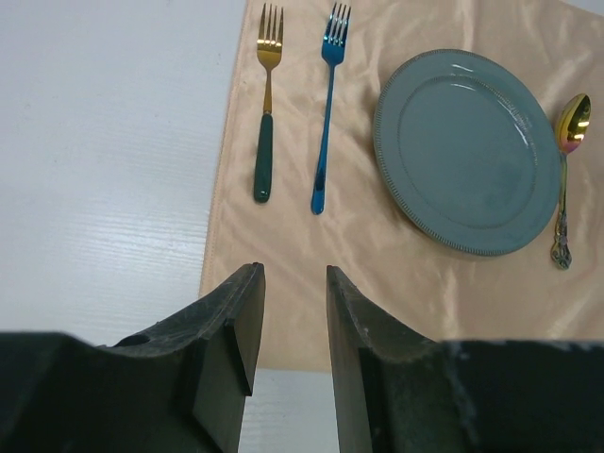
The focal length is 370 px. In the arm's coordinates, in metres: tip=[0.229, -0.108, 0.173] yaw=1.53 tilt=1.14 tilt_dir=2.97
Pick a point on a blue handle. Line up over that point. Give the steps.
Blue handle: pixel (317, 203)
Going straight down, the gripper lands at: (249, 292)
Offset right in the picture ≈ 0.058 m
Offset up in the picture ≈ 0.080 m
Picture right, in the arm's axes = (cos(yaw), sin(yaw)) = (cos(1.53), sin(1.53)) = (0.041, 0.999)
Picture up, in the arm's axes = (-sin(yaw), cos(yaw)) = (-0.999, 0.041)
Move = offset right · picture right + offset up · picture up = 0.058 · (0.041, 0.999) + 0.080 · (-0.999, 0.041) = (-0.078, 0.061) m
Target = tip + move = (0.229, -0.108) + (-0.078, 0.061) = (0.151, -0.047) m
Length of the move = √((-0.078)² + 0.061²) = 0.099 m
Already lined up (within 0.02 m)? 0.099 ≥ 0.02, so no
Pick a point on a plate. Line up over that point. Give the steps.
Plate: pixel (466, 150)
Going straight down, the gripper lands at: (249, 292)
Offset right in the picture ≈ 0.217 m
Offset up in the picture ≈ 0.150 m
Picture right, in the arm's axes = (cos(yaw), sin(yaw)) = (cos(1.53), sin(1.53)) = (0.041, 0.999)
Picture up, in the arm's axes = (-sin(yaw), cos(yaw)) = (-0.999, 0.041)
Move = offset right · picture right + offset up · picture up = 0.217 · (0.041, 0.999) + 0.150 · (-0.999, 0.041) = (-0.141, 0.223) m
Target = tip + move = (0.229, -0.108) + (-0.141, 0.223) = (0.088, 0.115) m
Length of the move = √((-0.141)² + 0.223²) = 0.264 m
Already lined up (within 0.02 m)? 0.264 ≥ 0.02, so no
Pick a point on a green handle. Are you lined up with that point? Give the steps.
Green handle: pixel (262, 175)
Going straight down, the gripper lands at: (249, 292)
Offset right in the picture ≈ 0.007 m
Offset up in the picture ≈ 0.099 m
Picture right, in the arm's axes = (cos(yaw), sin(yaw)) = (cos(1.53), sin(1.53)) = (0.041, 0.999)
Picture up, in the arm's axes = (-sin(yaw), cos(yaw)) = (-0.999, 0.041)
Move = offset right · picture right + offset up · picture up = 0.007 · (0.041, 0.999) + 0.099 · (-0.999, 0.041) = (-0.099, 0.011) m
Target = tip + move = (0.229, -0.108) + (-0.099, 0.011) = (0.130, -0.097) m
Length of the move = √((-0.099)² + 0.011²) = 0.100 m
Lined up (within 0.02 m)? 0.100 ≥ 0.02, so no
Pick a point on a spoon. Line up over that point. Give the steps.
Spoon: pixel (573, 122)
Going straight down, the gripper lands at: (249, 292)
Offset right in the picture ≈ 0.353 m
Offset up in the picture ≈ 0.196 m
Picture right, in the arm's axes = (cos(yaw), sin(yaw)) = (cos(1.53), sin(1.53)) = (0.041, 0.999)
Picture up, in the arm's axes = (-sin(yaw), cos(yaw)) = (-0.999, 0.041)
Move = offset right · picture right + offset up · picture up = 0.353 · (0.041, 0.999) + 0.196 · (-0.999, 0.041) = (-0.181, 0.361) m
Target = tip + move = (0.229, -0.108) + (-0.181, 0.361) = (0.048, 0.253) m
Length of the move = √((-0.181)² + 0.361²) = 0.404 m
Already lined up (within 0.02 m)? 0.404 ≥ 0.02, so no
